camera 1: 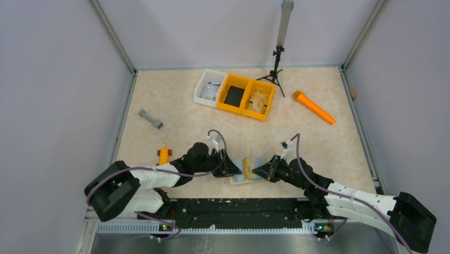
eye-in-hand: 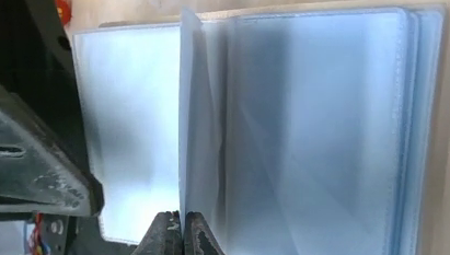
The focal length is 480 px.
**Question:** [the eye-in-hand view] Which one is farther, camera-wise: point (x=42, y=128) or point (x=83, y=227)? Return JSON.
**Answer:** {"estimate": "point (x=83, y=227)"}

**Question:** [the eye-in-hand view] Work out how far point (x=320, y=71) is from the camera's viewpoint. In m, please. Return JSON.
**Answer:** {"estimate_m": 0.155}

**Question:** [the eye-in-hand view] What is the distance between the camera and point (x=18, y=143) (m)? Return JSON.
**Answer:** {"estimate_m": 0.177}

